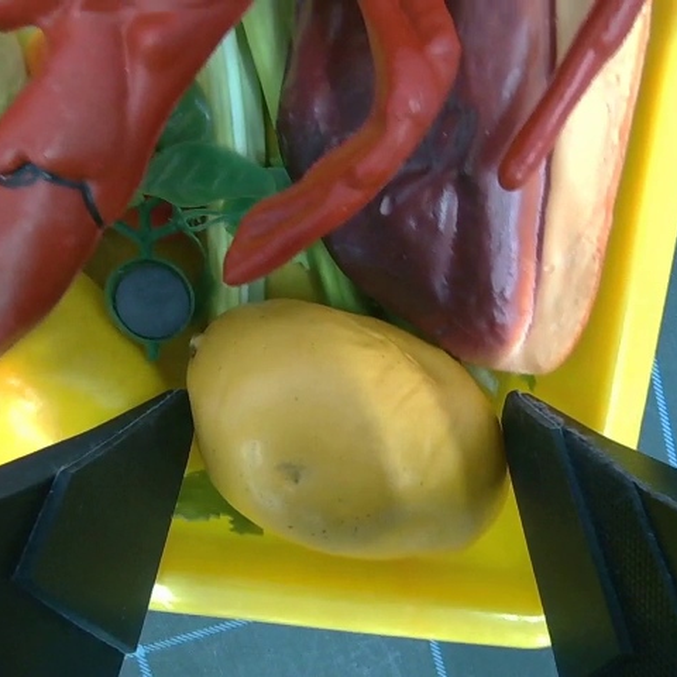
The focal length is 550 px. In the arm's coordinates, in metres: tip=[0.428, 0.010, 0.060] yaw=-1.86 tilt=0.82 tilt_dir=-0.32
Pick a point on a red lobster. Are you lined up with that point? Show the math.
Red lobster: pixel (0, 233)
Where the gripper would land if lowered straight down: (344, 404)
Gap right in the picture ≈ -0.063 m
Gap up in the picture ≈ 0.039 m
Picture right, in the arm's axes = (cos(yaw), sin(yaw)) = (cos(-1.86), sin(-1.86)) = (-0.285, -0.958)
Picture up, in the arm's axes = (-sin(yaw), cos(yaw)) = (0.958, -0.285)
Move = gap right · picture right + gap up · picture up = -0.063 · (-0.285, -0.958) + 0.039 · (0.958, -0.285) = (0.055, 0.049) m
New position = tip + move = (0.428, 0.010) + (0.055, 0.049) = (0.483, 0.059) m
Length of the move = √(0.055² + 0.049²) = 0.074 m
Lined up (within 0.02 m)? 0.074 ≥ 0.02, so no
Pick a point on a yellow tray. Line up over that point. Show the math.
Yellow tray: pixel (476, 595)
Where the gripper would land if lowered straight down: (344, 404)
Gap right in the picture ≈ 0.034 m
Gap up in the picture ≈ -0.048 m
Picture right, in the arm's axes = (cos(yaw), sin(yaw)) = (cos(-1.86), sin(-1.86)) = (-0.285, -0.958)
Picture up, in the arm's axes = (-sin(yaw), cos(yaw)) = (0.958, -0.285)
Move = gap right · picture right + gap up · picture up = 0.034 · (-0.285, -0.958) + (-0.048) · (0.958, -0.285) = (-0.056, -0.019) m
New position = tip + move = (0.428, 0.010) + (-0.056, -0.019) = (0.372, -0.009) m
Length of the move = √((-0.056)² + (-0.019)²) = 0.059 m
Lined up already (within 0.02 m)? 0.059 ≥ 0.02, so no
